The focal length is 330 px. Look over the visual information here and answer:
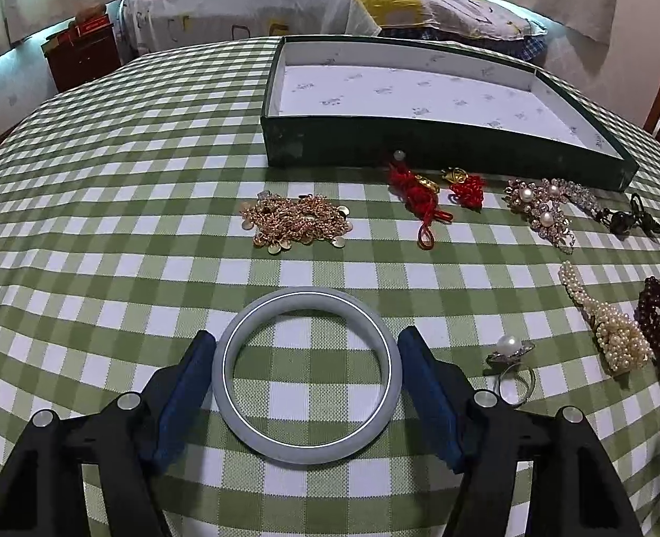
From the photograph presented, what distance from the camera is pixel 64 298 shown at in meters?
0.128

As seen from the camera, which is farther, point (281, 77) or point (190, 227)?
point (281, 77)

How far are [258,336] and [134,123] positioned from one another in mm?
242

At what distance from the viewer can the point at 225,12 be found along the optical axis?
2.300 ft

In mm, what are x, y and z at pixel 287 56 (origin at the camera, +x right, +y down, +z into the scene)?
(-44, -233, 302)

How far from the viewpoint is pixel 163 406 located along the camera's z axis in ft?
0.236

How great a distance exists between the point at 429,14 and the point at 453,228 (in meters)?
0.730

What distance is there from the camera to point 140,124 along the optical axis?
0.233 m

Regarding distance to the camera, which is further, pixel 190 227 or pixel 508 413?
pixel 190 227

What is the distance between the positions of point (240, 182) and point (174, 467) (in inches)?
6.09

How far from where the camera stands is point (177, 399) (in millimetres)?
76

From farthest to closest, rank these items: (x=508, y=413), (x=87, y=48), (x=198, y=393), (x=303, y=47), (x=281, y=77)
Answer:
(x=87, y=48) → (x=303, y=47) → (x=281, y=77) → (x=198, y=393) → (x=508, y=413)

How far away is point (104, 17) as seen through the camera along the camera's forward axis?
1.137 metres

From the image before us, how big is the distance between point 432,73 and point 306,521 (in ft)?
1.337

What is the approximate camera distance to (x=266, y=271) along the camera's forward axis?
147 mm

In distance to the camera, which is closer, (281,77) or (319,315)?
(319,315)

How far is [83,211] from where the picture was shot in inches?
6.53

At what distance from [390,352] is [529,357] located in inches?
2.69

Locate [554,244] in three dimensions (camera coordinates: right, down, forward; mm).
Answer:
(140, -13, 166)

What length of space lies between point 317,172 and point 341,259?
6.8 cm

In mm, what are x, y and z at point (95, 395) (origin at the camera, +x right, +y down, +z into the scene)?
(-97, 55, 102)

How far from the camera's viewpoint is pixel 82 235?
0.154 m

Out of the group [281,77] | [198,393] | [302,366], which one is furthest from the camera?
[281,77]
